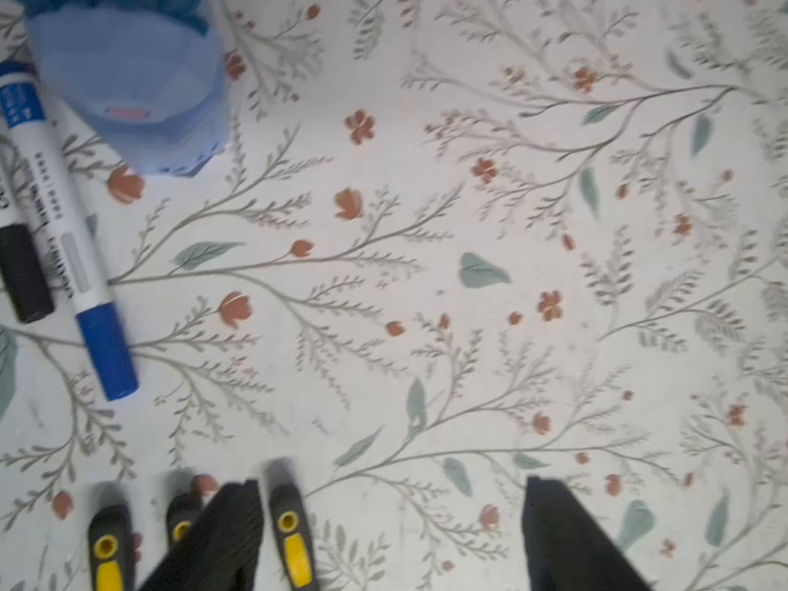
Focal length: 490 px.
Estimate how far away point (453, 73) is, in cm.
27.6
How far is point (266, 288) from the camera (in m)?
0.24
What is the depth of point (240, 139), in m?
0.24
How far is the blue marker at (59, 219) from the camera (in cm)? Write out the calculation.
True size ≈ 13.9 cm
Edges: (4, 61), (121, 396)
Apparent size = √((121 - 4)² + (396 - 61)²) = 355 px
Depth = focal length · true size / apparent size = 490 · 13.9 / 355 = 19.2 cm
